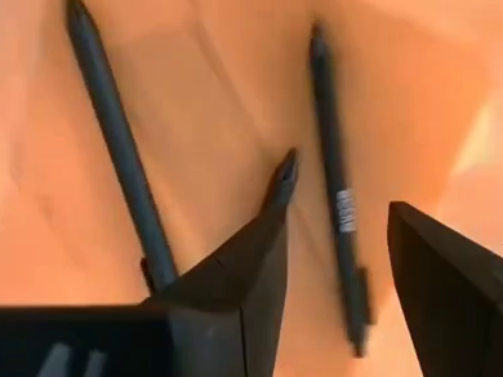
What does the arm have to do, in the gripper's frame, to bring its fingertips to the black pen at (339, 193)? 0.2 inches right; 0.9 inches down; 2.4 inches forward.
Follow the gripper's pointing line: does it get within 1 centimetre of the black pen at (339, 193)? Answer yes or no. No.
